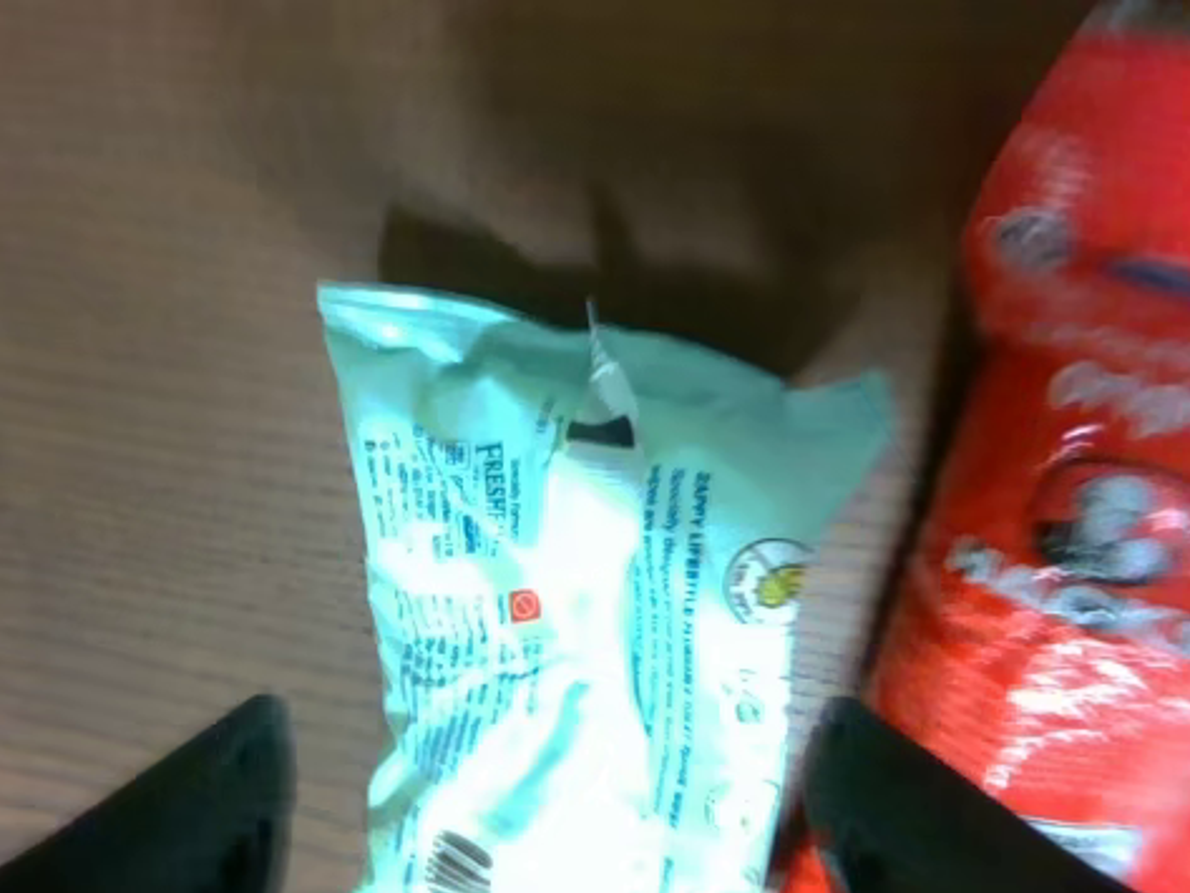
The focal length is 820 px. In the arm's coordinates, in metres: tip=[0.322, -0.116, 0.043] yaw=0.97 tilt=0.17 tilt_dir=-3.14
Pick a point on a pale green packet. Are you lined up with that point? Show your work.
Pale green packet: pixel (607, 481)
Where the gripper would land: (557, 625)
Error right in the image ~ 0.007 m
Error up in the image ~ 0.025 m
Image right, in the arm's axes = (cos(yaw), sin(yaw)) = (cos(0.97), sin(0.97)) = (0.565, 0.825)
Image up, in the arm's axes = (-sin(yaw), cos(yaw)) = (-0.825, 0.565)
Move = error right * image right + error up * image up = 0.007 * (0.565, 0.825) + 0.025 * (-0.825, 0.565) = (-0.017, 0.020) m
New position = tip + move = (0.322, -0.116) + (-0.017, 0.020) = (0.305, -0.096) m
Length of the move = sqrt((-0.017)**2 + 0.020**2) = 0.026 m
Lined up (within 0.02 m)? 0.026 >= 0.02, so no
